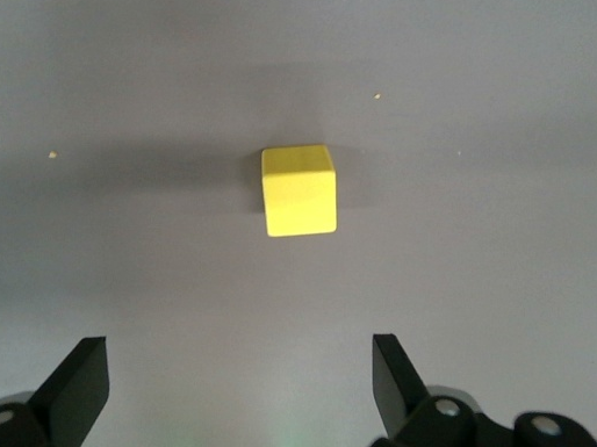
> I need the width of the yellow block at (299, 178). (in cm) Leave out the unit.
4.8
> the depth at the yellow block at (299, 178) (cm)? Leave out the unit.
30.1
